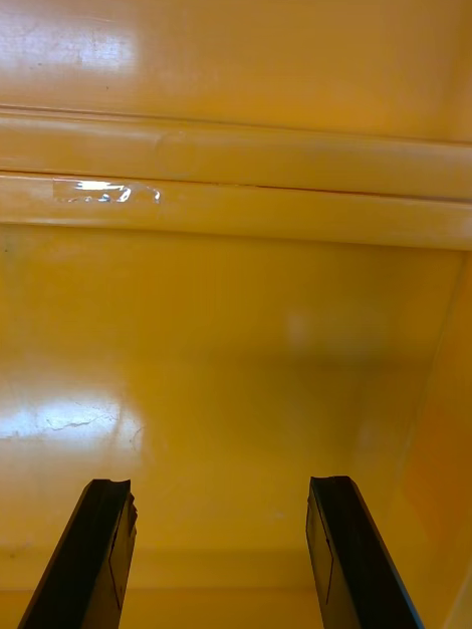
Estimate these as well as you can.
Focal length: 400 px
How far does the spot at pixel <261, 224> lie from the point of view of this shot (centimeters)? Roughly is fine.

13 cm

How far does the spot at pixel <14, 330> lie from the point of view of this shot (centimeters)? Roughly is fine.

19 cm

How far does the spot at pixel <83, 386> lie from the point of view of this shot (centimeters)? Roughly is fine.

21 cm

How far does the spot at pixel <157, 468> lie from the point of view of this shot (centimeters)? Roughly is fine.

24 cm

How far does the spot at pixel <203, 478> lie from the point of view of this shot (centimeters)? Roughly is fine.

24 cm

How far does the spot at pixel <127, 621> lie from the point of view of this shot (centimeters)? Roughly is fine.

27 cm

